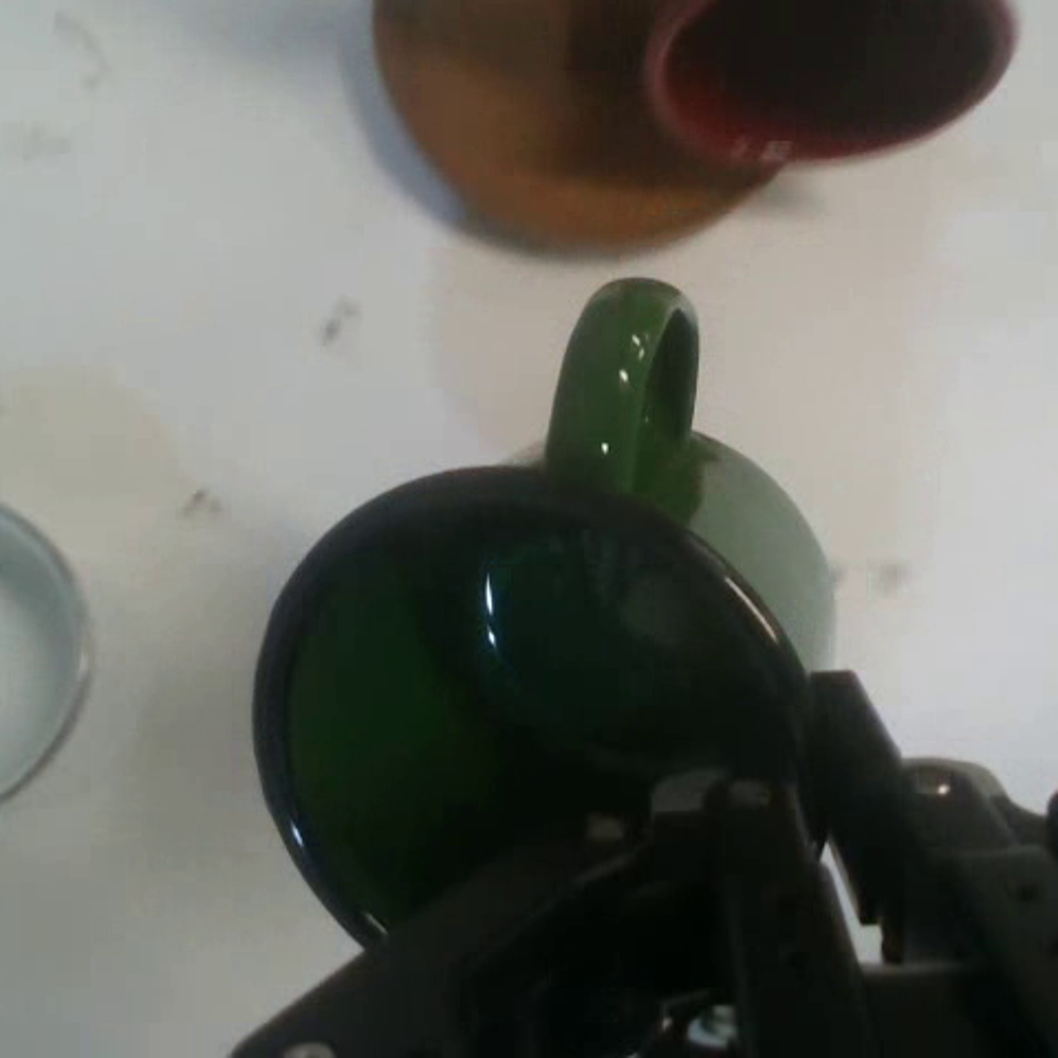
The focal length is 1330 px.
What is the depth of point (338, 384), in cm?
42.6
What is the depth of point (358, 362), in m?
0.427
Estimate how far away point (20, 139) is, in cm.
43.3
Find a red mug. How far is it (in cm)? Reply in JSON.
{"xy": [757, 82], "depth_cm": 40.9}
